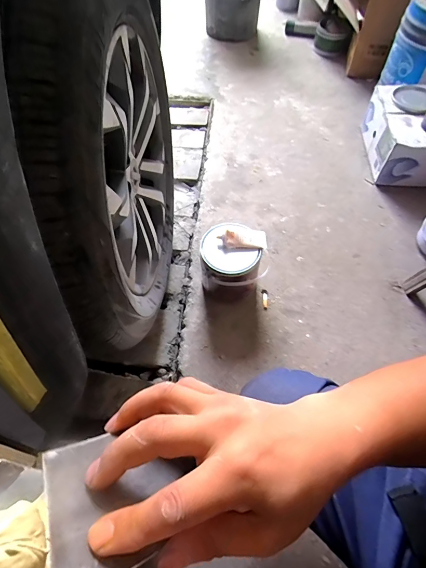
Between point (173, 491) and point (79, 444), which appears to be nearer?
point (173, 491)

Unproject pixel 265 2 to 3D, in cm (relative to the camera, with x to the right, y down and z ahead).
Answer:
(30.8, -166.3, 192.6)

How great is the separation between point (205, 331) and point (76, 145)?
1.950 ft

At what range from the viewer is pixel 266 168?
1174 mm

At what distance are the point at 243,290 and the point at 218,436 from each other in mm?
718

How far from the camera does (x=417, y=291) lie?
897 mm

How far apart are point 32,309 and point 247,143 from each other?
115.3cm

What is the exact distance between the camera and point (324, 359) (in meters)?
0.823

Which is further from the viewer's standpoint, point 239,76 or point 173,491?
point 239,76

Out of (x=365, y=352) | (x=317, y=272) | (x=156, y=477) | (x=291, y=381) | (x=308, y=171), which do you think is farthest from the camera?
(x=308, y=171)

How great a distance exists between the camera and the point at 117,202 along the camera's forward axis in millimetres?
516

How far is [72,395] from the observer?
39.5 cm

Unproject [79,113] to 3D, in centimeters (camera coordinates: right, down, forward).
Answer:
(-14.9, -19.0, 36.4)

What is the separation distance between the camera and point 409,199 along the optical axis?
1.087m

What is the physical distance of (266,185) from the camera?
113.8 cm

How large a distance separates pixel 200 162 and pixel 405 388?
3.586ft

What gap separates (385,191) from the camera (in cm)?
110.1

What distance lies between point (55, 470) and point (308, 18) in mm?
2079

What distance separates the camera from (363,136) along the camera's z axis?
1.212 metres

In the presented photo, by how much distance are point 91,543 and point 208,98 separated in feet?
5.170

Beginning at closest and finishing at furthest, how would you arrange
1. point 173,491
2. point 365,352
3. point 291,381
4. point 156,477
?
point 173,491 → point 156,477 → point 291,381 → point 365,352

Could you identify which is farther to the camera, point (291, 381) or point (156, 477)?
point (291, 381)

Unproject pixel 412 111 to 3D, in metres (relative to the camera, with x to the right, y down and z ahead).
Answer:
(0.602, -0.519, 0.984)
